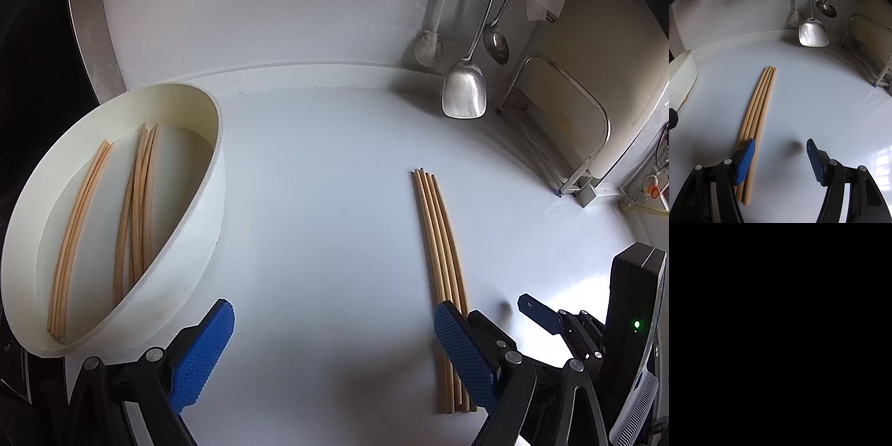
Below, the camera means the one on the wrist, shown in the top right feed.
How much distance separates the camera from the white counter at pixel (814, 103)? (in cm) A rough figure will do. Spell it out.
Sixteen centimetres.
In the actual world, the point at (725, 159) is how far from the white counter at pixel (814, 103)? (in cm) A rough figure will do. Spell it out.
Fourteen centimetres.
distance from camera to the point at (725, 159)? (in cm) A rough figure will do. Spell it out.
Seven centimetres.
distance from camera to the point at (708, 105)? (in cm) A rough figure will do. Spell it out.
Seventeen centimetres.
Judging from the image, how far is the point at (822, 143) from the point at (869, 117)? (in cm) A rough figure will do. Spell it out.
Twelve centimetres.
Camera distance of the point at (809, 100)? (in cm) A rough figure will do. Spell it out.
Sixteen centimetres.
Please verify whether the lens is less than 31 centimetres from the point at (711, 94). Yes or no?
Yes.
